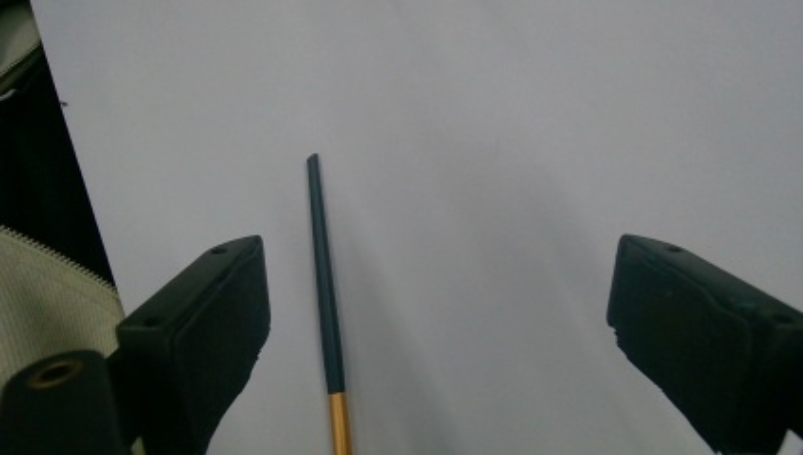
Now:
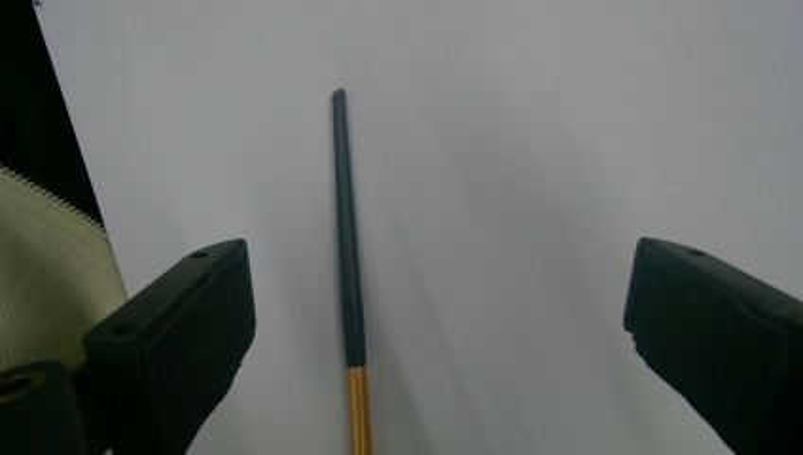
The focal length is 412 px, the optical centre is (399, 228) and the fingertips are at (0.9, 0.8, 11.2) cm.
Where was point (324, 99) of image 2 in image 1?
[301, 164]
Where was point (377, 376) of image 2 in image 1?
[356, 400]
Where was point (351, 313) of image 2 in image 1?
[330, 344]
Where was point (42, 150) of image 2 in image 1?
[62, 222]
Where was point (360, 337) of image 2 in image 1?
[339, 366]
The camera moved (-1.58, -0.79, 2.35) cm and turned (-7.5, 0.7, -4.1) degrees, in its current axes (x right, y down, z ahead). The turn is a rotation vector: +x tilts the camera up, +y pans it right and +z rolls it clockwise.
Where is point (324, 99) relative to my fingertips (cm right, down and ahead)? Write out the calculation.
Same point in image 1: (301, 164)
Lens distortion: small
Corrected for the turn = (301, 164) rotated by (7.5, -0.7, 4.1) degrees = (300, 100)
Parallax in x = 300 - 324 = -24 px
Pixels from centre = 300 - 399 = -99 px
Depth = (focal length × move right - pixels from centre × move ahead) / parallax = (412 × (-1.58) - (-99) × 2.35) / (-24) = (-650.96 - (-232.65)) / (-24) = -418.31 / (-24) = 17.4 cm
Right of the camera = (x - centre x) × depth / focal length = (324 - 399) × 17.4 / 412 = -3.2 cm
Down from the camera = (y - centre y) × depth / focal length = (99 - 228) × 17.4 / 412 = -5.4 cm
From the fingertips = (right, down, depth) - fingertips = (-3.2, -5.4, 17.4) - (0.9, 0.8, 11.2) = (-4.1, -6.2, 6.2) cm
Between the fingers? no
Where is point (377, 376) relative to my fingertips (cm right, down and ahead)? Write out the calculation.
Same point in image 1: (356, 400)
Lens distortion: small
Corrected for the turn = (356, 400) rotated by (7.5, -0.7, 4.1) degrees = (343, 336)
Parallax in y = 336 - 376 = -40 px
Pixels from centre = 336 - 228 = 108 px
Depth = (focal length × move down - pixels from centre × move ahead) / parallax = (412 × (-0.79) - 108 × 2.35) / (-40) = (-325.48 - 253.8) / (-40) = -579.28 / (-40) = 14.5 cm
Right of the camera = (x - centre x) × depth / focal length = (377 - 399) × 14.5 / 412 = -0.8 cm
Down from the camera = (y - centre y) × depth / focal length = (376 - 228) × 14.5 / 412 = 5.2 cm
From the fingertips = (right, down, depth) - fingertips = (-0.8, 5.2, 14.5) - (0.9, 0.8, 11.2) = (-1.7, 4.4, 3.3) cm
Between the fingers? no
